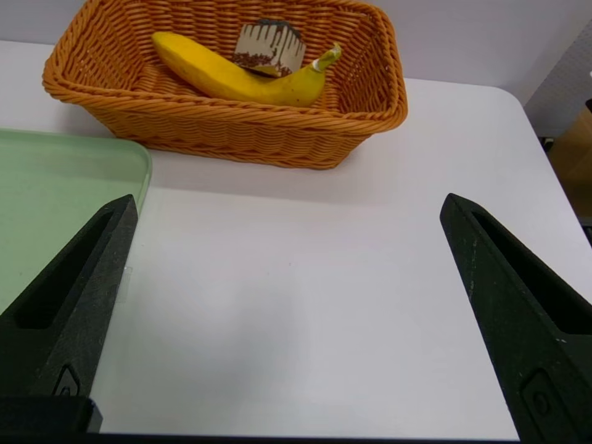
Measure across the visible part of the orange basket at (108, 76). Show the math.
Actual span ≈ 29.0 cm
Opposite edges: (43, 84), (403, 84)
Span in pixels = 403 − 43 = 360 px
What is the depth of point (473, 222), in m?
0.109
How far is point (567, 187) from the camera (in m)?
1.532
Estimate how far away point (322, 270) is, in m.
0.327
